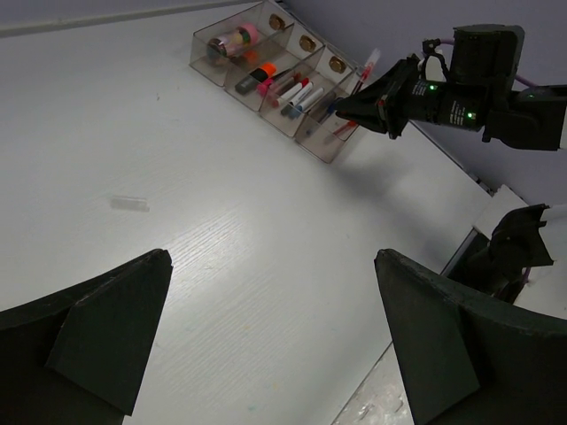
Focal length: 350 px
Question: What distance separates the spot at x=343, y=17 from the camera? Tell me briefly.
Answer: The depth at the spot at x=343, y=17 is 32.1 inches.

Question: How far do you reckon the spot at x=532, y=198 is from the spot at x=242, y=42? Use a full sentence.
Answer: Going straight from the spot at x=532, y=198 to the spot at x=242, y=42 covers 26.5 inches.

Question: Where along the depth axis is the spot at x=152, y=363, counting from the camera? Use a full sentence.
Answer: From the lens, the spot at x=152, y=363 is about 13.8 inches away.

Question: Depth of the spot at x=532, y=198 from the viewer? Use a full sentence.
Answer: The spot at x=532, y=198 lies at roughly 28.6 inches from the camera.

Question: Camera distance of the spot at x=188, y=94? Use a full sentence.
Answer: In this image, the depth of the spot at x=188, y=94 is roughly 22.6 inches.

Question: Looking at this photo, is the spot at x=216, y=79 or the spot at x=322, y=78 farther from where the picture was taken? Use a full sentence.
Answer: Comparing how far the spot at x=216, y=79 and the spot at x=322, y=78 are from the camera, the farther is the spot at x=322, y=78.

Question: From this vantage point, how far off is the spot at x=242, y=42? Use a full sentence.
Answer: The camera is separated from the spot at x=242, y=42 by 25.3 inches.

